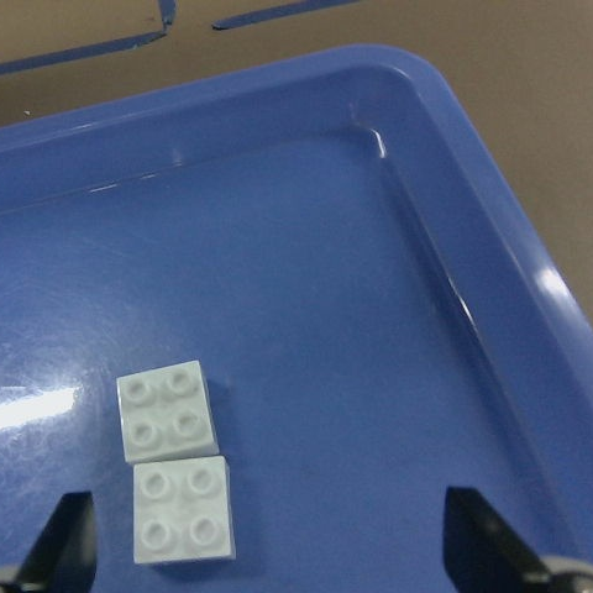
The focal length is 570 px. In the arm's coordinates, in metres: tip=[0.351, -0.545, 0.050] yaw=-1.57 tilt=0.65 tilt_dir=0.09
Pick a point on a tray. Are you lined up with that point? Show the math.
Tray: pixel (302, 225)
Spot straight below the gripper: (268, 532)
Gap right in the image ≈ 0.023 m
Gap up in the image ≈ 0.130 m
Image right, in the arm's axes = (cos(yaw), sin(yaw)) = (cos(-1.57), sin(-1.57)) = (0.001, -1.000)
Image up, in the arm's axes = (-sin(yaw), cos(yaw)) = (1.000, 0.001)
Move = gap right * image right + gap up * image up = 0.023 * (0.001, -1.000) + 0.130 * (1.000, 0.001) = (0.130, -0.023) m
Goal = tip + move = (0.351, -0.545) + (0.130, -0.023) = (0.481, -0.568) m
Distance to move = sqrt(0.130^2 + (-0.023)^2) = 0.132 m
Lined up (within 0.02 m)? 0.132 >= 0.02, so no
